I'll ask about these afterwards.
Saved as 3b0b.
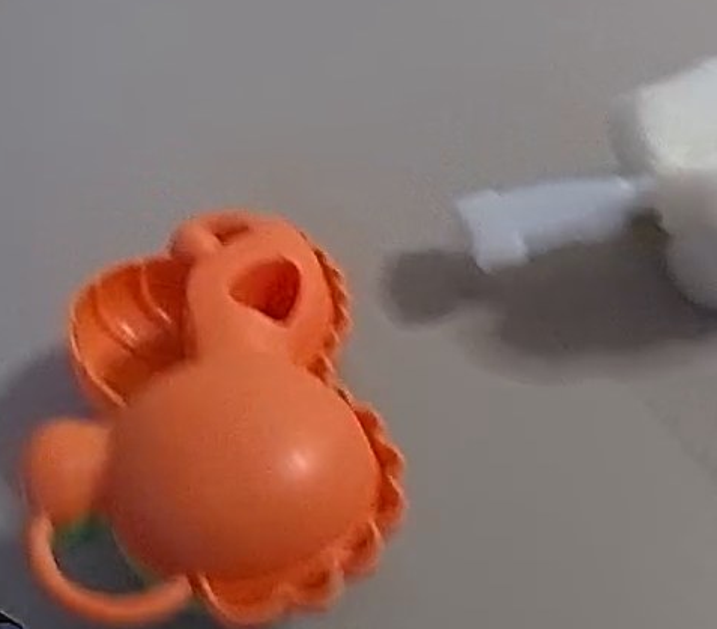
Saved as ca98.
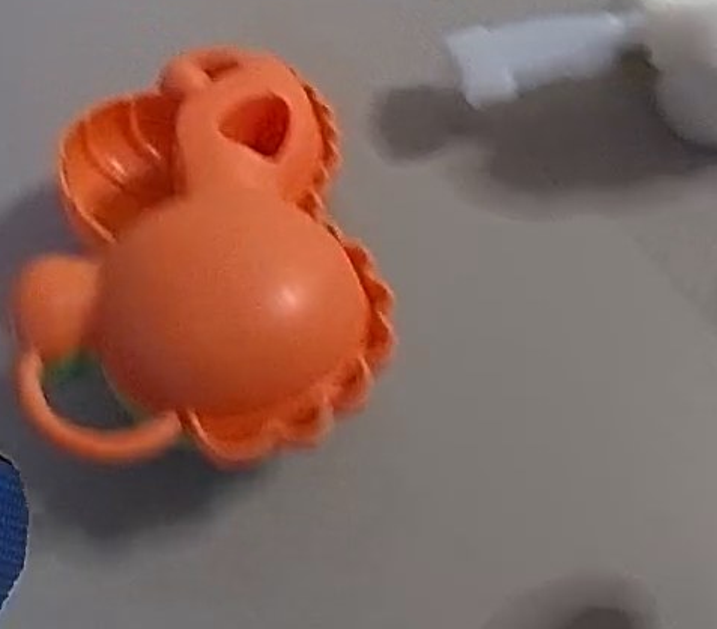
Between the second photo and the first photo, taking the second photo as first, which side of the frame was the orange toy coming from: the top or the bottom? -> The top
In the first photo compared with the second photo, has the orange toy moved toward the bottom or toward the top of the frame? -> Toward the bottom
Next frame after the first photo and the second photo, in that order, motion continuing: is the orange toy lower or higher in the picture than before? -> Higher
